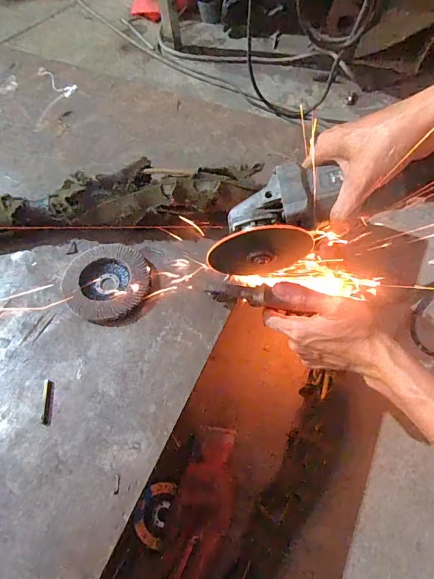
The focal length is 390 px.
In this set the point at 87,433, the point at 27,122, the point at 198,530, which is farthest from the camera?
the point at 27,122

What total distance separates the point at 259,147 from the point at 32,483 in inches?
18.93

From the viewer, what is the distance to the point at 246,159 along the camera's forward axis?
540 millimetres

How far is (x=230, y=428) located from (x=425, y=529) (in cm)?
26.4

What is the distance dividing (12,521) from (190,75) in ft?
2.998

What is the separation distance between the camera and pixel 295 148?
1.784ft

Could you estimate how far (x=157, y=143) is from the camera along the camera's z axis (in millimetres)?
556

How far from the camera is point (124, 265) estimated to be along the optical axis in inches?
17.69

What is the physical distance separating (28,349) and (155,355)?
139mm

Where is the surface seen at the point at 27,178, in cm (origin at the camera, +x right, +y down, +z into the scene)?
(-26.2, -15.4, 53.5)

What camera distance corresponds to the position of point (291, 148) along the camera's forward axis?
1.788 feet

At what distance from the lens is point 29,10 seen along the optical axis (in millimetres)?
1043

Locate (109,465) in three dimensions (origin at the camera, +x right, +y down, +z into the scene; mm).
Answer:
(-99, 161, 355)

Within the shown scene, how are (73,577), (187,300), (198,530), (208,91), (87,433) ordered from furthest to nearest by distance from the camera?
(208,91) → (198,530) → (187,300) → (87,433) → (73,577)

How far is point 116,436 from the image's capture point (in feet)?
1.198

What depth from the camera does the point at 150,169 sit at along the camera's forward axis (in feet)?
1.488

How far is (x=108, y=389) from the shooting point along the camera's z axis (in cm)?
38.8

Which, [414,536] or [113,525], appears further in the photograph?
[414,536]

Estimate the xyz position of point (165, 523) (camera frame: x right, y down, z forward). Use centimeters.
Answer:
(-6.3, 28.7, 47.5)

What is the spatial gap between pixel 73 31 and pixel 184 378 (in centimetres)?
101.0

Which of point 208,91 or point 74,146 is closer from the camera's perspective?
point 74,146

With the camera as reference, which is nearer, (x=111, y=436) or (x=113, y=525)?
(x=113, y=525)

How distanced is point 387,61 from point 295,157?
23.04 inches
